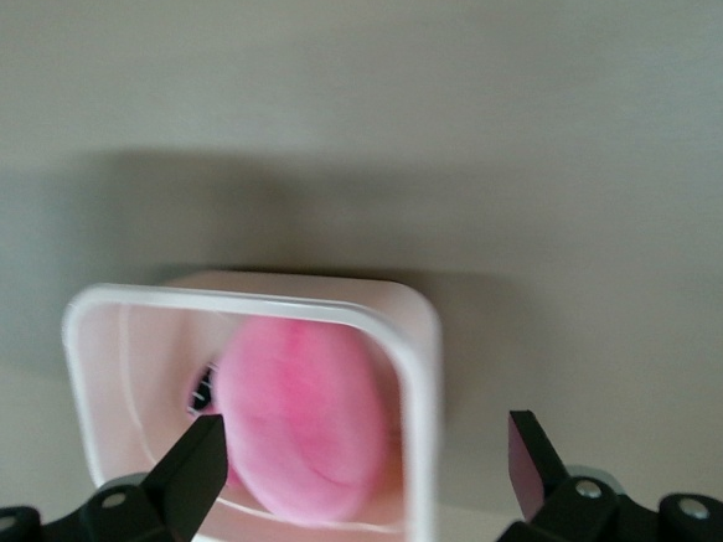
**What's the horizontal offset of the box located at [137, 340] from the tool tip in this view? Answer in centimeters. Return JSON. Count right as positive.**
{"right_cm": -24.1}

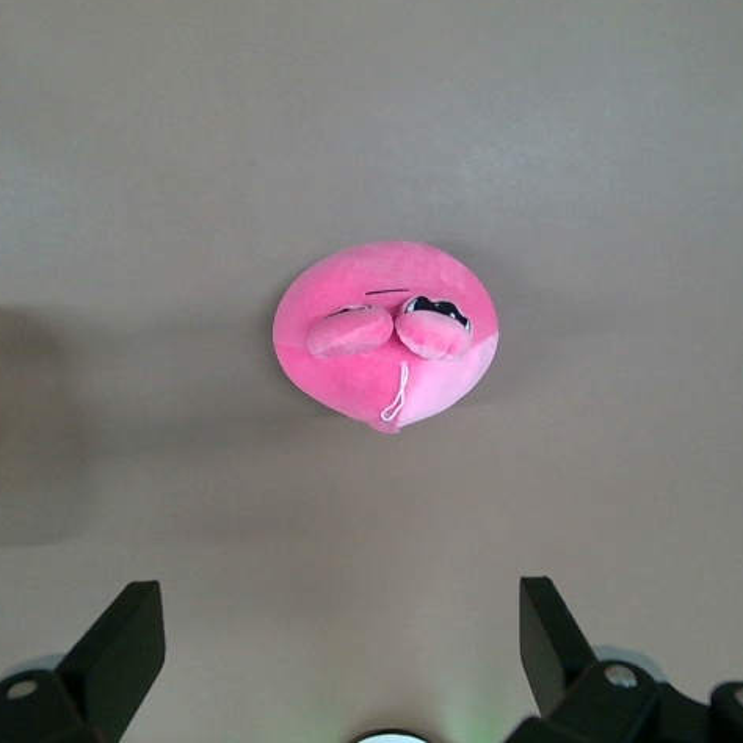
**What's the horizontal offset of the toy located at [386, 331] from the tool tip in this view? Answer in centimeters. Return JSON. Positive means right.**
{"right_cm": 1.7}

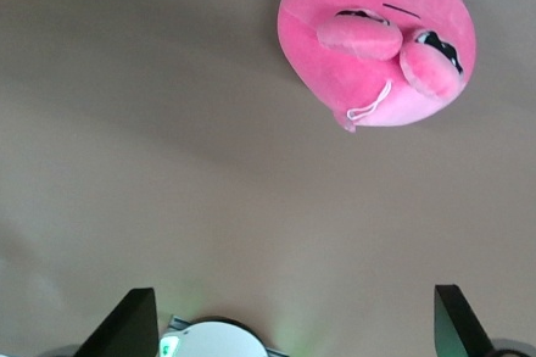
**What's the horizontal offset of the toy located at [377, 34] from the tool tip in this view? Answer in centimeters. Return JSON. Positive means right.**
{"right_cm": 4.7}

